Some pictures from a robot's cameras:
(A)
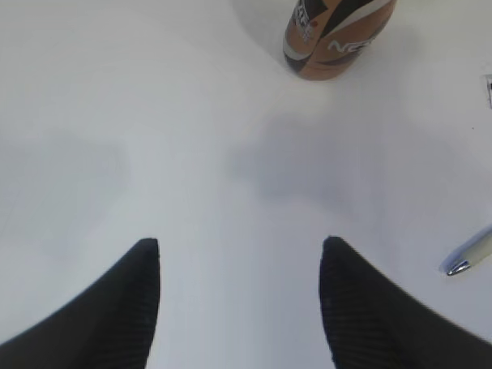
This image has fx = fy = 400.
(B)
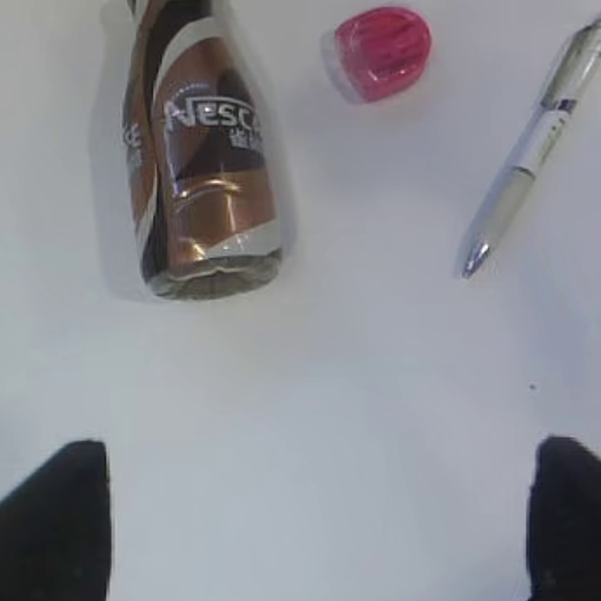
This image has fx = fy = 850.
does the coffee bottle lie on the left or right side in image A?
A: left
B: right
B
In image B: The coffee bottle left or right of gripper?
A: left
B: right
A
